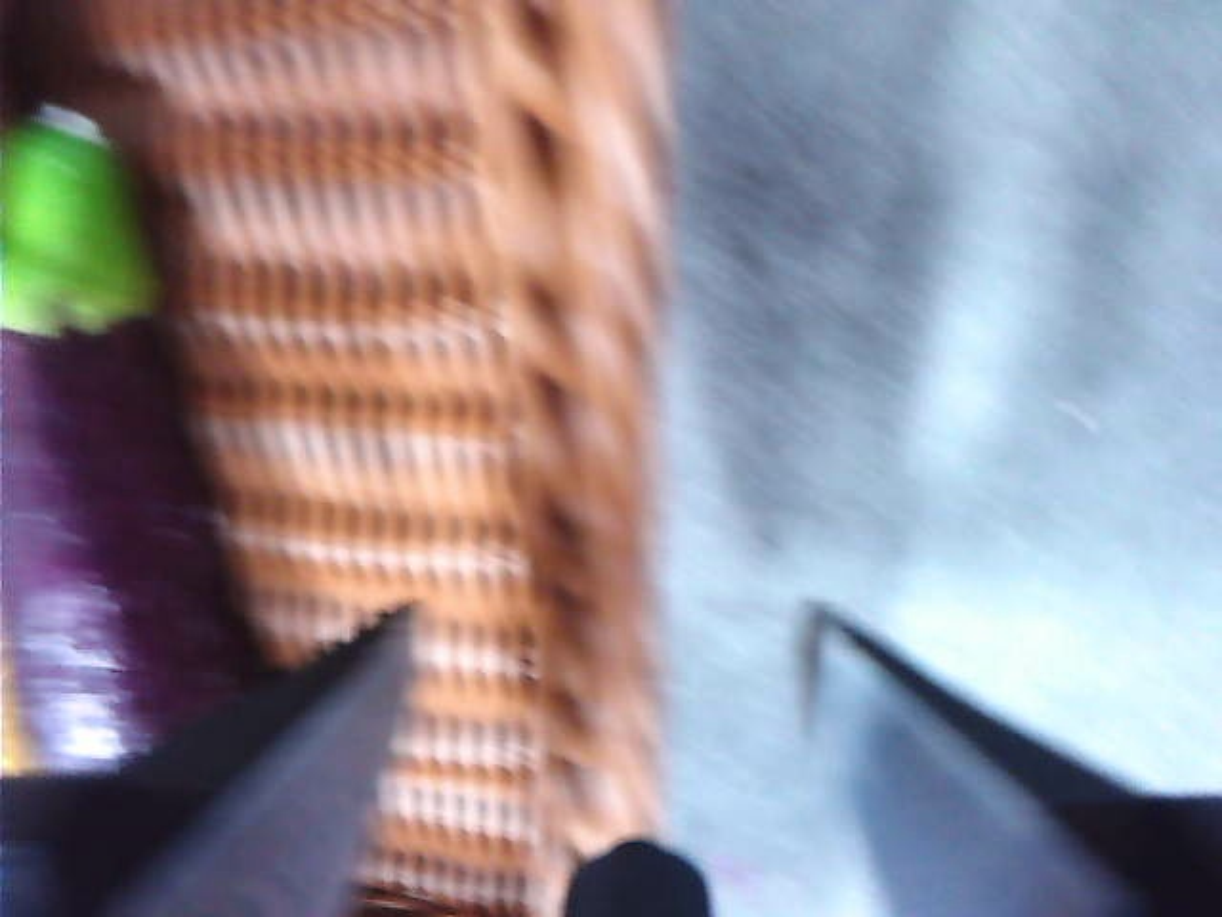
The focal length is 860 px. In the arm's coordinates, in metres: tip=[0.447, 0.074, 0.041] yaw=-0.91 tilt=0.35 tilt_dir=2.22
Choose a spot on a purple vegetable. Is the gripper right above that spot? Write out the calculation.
Purple vegetable: pixel (98, 497)
Where the gripper would land: (677, 545)
Error right in the picture ≈ -0.083 m
Error up in the picture ≈ 0.015 m
Picture right, in the arm's axes = (cos(yaw), sin(yaw)) = (cos(-0.91), sin(-0.91)) = (0.614, -0.790)
Picture up, in the arm's axes = (-sin(yaw), cos(yaw)) = (0.790, 0.614)
Move = error right × picture right + error up × picture up = -0.083 × (0.614, -0.790) + 0.015 × (0.790, 0.614) = (-0.039, 0.075) m
Target = tip + move = (0.447, 0.074) + (-0.039, 0.075) = (0.408, 0.149) m
Length of the move = √((-0.039)² + 0.075²) = 0.085 m
Lined up (within 0.02 m)? 0.085 ≥ 0.02, so no
